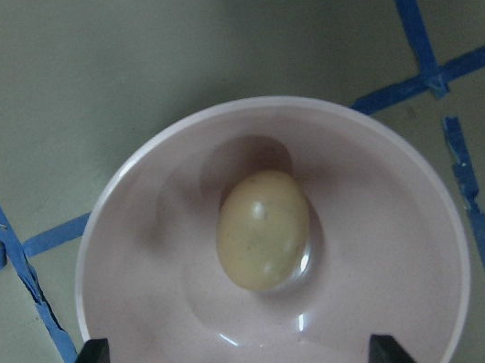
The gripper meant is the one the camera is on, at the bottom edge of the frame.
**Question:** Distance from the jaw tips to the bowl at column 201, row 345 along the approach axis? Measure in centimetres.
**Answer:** In the pointing direction, the distance still to close between the jaws and the bowl at column 201, row 345 is 5 centimetres.

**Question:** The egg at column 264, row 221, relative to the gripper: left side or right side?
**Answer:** With the gripper as reference, the egg at column 264, row 221 sits to the right.

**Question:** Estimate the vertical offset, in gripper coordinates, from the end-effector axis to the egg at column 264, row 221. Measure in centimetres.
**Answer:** In the gripper's own frame, the vertical correction needed to align with the egg at column 264, row 221 is 4 centimetres up.

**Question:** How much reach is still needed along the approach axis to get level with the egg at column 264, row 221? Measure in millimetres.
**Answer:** In the pointing direction, the distance still to close between the jaws and the egg at column 264, row 221 is 34 millimetres.

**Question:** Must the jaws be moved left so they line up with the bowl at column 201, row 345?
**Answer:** Yes

